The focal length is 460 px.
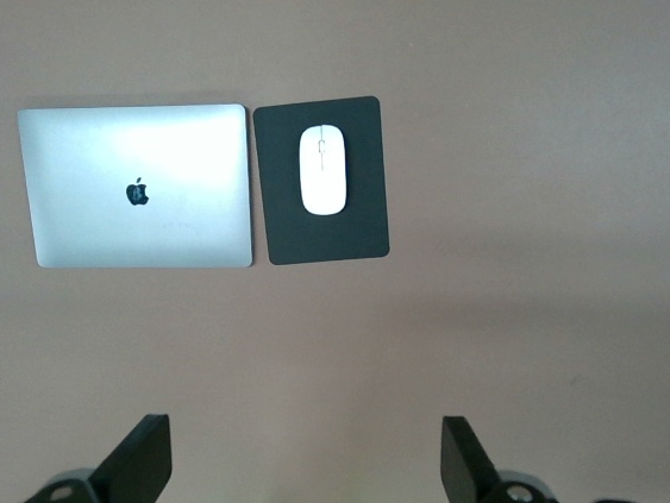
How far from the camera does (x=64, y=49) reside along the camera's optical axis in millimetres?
593

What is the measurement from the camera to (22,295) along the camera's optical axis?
645mm

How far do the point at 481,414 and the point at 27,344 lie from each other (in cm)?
66.1

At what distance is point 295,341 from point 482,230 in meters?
0.296

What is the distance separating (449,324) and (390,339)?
0.272ft

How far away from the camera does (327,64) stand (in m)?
0.587

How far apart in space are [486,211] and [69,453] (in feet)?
2.309

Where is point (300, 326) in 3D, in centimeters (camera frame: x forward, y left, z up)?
(64.0, 4.8, -10.5)

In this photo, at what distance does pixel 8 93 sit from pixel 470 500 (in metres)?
0.723

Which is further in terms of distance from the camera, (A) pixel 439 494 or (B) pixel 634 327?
(A) pixel 439 494

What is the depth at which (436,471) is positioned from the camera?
0.667m

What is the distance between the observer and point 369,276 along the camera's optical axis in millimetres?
626

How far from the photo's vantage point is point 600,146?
1.941 feet

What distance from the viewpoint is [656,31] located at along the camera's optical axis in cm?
56.9

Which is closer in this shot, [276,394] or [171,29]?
[171,29]

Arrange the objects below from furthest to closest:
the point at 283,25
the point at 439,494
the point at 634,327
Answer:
1. the point at 439,494
2. the point at 634,327
3. the point at 283,25

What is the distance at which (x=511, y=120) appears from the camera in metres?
0.590

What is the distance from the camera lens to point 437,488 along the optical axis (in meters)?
0.671

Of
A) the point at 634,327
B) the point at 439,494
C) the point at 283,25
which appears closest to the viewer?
the point at 283,25

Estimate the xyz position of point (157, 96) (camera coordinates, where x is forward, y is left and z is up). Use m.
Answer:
(0.599, 0.229, 0.200)

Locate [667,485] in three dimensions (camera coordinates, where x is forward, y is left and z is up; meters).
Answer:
(0.659, -0.485, -0.342)

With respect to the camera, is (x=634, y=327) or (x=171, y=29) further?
(x=634, y=327)

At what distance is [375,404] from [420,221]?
0.268 m
